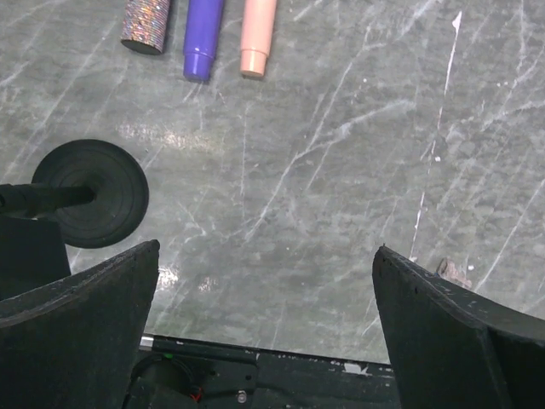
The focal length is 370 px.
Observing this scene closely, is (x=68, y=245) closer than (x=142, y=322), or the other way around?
(x=142, y=322)

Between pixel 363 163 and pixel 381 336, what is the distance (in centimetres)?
20.8

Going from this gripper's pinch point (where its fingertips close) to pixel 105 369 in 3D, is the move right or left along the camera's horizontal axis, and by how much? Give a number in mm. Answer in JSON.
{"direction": "left", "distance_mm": 44}

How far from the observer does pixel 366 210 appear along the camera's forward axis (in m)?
0.426

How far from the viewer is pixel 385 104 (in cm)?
42.2

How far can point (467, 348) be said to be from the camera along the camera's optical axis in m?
0.072

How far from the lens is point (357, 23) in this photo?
41.2cm

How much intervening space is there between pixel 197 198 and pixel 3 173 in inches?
7.49

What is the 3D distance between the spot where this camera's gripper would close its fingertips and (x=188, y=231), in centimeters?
26.3

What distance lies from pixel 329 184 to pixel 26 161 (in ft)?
1.032

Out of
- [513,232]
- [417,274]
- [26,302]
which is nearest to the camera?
[26,302]

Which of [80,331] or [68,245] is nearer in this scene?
[80,331]

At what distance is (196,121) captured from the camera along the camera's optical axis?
39.2 centimetres

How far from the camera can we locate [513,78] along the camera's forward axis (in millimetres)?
445

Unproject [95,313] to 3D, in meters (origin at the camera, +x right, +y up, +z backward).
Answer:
(-0.047, -0.029, -0.098)

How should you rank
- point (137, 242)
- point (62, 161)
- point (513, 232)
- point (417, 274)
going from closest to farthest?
point (417, 274)
point (62, 161)
point (137, 242)
point (513, 232)

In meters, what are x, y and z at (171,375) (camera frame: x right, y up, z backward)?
(-0.100, -0.169, -0.362)

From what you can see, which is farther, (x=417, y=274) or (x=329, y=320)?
(x=329, y=320)

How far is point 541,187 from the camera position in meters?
0.459

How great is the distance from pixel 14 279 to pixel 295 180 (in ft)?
0.943

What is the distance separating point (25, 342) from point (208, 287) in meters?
0.339

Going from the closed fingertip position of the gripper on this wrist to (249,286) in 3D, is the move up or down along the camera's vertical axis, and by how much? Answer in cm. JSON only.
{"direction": "down", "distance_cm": 7.3}

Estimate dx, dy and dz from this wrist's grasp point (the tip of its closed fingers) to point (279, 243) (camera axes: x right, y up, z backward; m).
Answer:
(0.011, -0.025, -0.263)

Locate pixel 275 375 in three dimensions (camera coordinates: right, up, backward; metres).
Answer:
(0.004, -0.196, -0.419)

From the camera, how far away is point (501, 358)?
62 millimetres

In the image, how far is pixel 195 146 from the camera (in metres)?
0.393

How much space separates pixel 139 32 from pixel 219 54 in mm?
82
